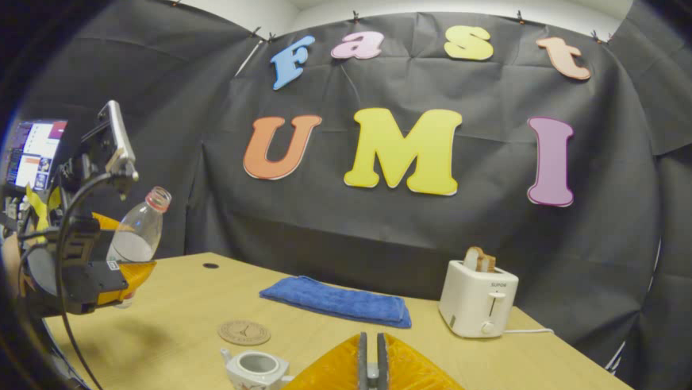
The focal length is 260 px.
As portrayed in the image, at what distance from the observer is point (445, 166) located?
726mm

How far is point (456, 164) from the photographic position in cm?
71.3

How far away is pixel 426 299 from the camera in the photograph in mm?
711

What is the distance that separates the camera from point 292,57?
1072 mm

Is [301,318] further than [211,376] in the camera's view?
Yes

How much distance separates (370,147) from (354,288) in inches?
20.71

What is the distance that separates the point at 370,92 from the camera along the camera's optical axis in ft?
2.919

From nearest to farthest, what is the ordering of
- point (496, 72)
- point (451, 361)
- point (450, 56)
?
point (451, 361) → point (496, 72) → point (450, 56)

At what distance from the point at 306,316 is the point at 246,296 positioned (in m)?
0.180

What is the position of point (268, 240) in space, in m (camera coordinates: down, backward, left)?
(0.179, -0.924, 0.287)

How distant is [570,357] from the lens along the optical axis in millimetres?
268

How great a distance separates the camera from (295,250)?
34.82 inches

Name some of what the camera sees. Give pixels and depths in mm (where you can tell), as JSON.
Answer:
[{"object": "coaster", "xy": [244, 332], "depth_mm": 382}, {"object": "open teapot", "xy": [254, 369]}]

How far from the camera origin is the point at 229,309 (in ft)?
1.572

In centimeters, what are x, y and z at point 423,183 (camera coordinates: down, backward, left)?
(-4.6, -74.8, -22.6)

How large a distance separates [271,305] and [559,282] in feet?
2.564

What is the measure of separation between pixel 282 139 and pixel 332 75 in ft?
1.172

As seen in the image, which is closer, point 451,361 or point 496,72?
point 451,361
